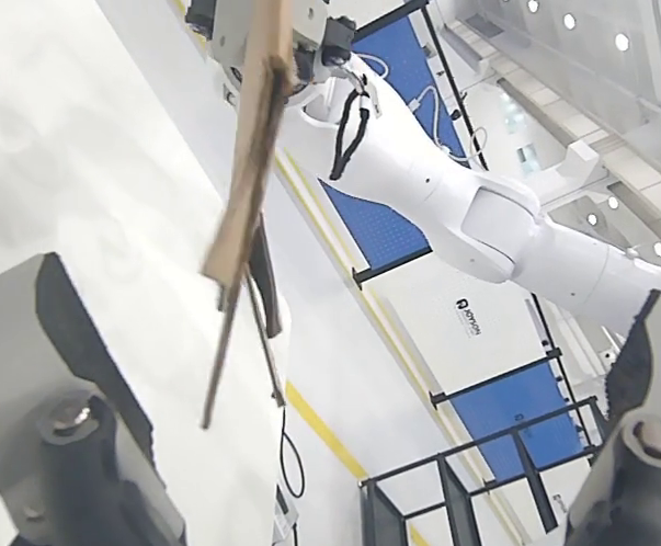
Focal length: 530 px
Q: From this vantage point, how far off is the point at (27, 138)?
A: ~0.42 metres
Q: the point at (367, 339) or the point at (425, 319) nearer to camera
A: The point at (367, 339)
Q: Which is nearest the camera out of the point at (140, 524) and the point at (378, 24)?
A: The point at (140, 524)
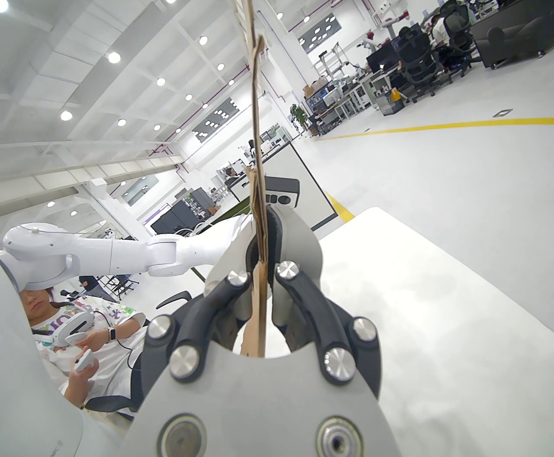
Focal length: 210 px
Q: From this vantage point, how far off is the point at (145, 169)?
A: ~5.87 metres
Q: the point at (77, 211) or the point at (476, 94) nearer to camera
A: The point at (476, 94)
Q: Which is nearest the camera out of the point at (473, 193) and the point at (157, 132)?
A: The point at (473, 193)
